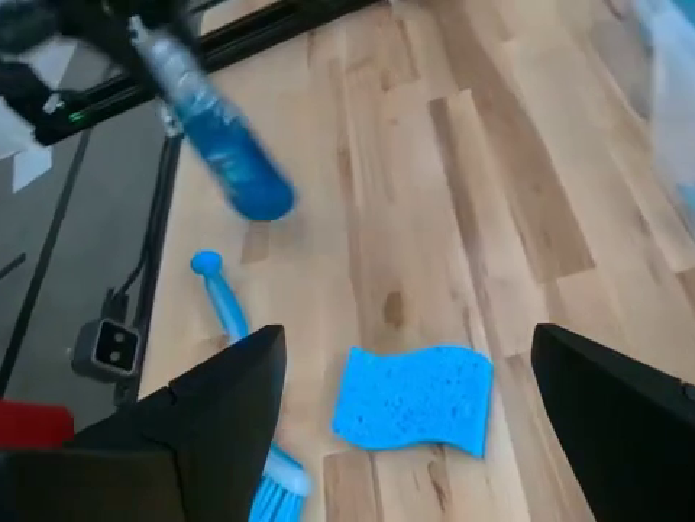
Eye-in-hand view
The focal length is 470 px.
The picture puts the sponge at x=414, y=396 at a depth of 31.7 cm.
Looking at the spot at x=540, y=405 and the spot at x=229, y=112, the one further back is the spot at x=229, y=112.
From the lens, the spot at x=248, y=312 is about 43.5 cm away.
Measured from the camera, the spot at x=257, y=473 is 8.9 cm away.
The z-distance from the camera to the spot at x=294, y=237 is 45.9 cm.
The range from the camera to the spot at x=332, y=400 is 35.9 cm.
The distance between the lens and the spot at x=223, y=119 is 37.5 cm.
